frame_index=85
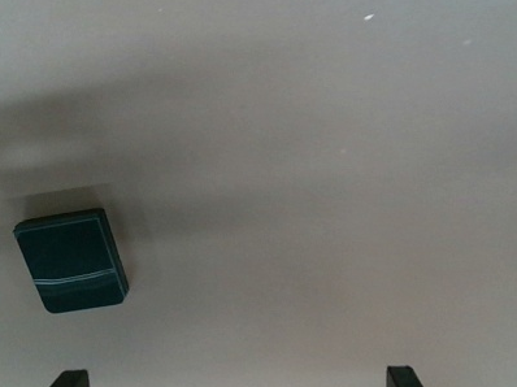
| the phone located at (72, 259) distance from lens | 15.8 inches |
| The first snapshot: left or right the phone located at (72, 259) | left |
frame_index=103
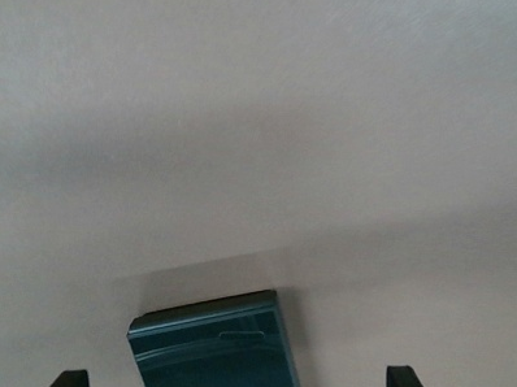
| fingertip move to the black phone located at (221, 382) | 0.5 inches to the left, 1.4 inches down, 2.5 inches forward |
